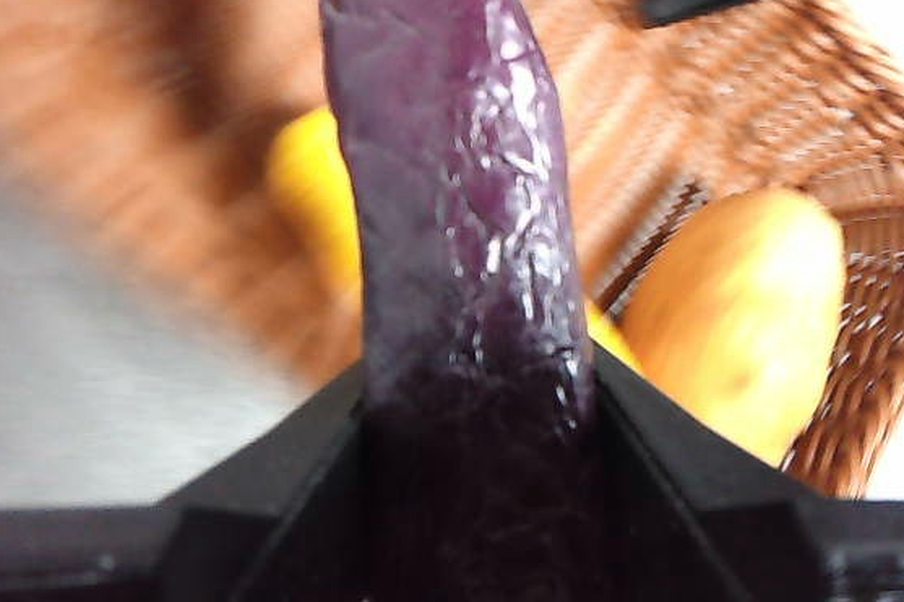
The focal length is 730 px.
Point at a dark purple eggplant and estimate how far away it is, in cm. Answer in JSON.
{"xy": [443, 94], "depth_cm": 10.3}
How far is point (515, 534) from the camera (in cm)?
9.7
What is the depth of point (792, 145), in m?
0.310
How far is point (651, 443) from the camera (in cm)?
9.2
